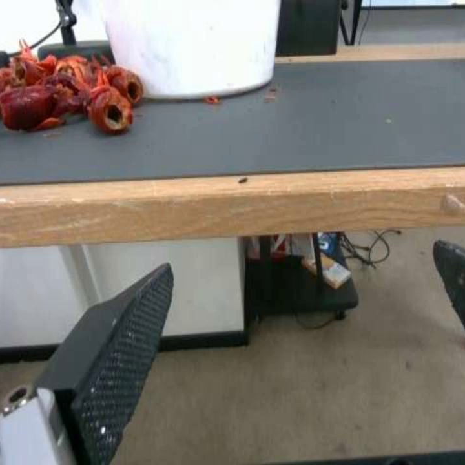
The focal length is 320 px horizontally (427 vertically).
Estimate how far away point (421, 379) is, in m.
1.034
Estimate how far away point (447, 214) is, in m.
0.183
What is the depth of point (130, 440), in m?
0.901
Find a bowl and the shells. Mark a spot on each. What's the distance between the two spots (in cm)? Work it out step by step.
Bowl: at (192, 46), depth ≈ 30.9 cm
Shells: at (50, 97), depth ≈ 27.0 cm
Offset in the image plane ≈ 12.3 cm
Depth offset = 30.9 - 27.0 = 3.9 cm
Straight-line distance = √(offset in the image plane² + depth offset²) = √(12.3² + 3.9²) = 12.9 cm
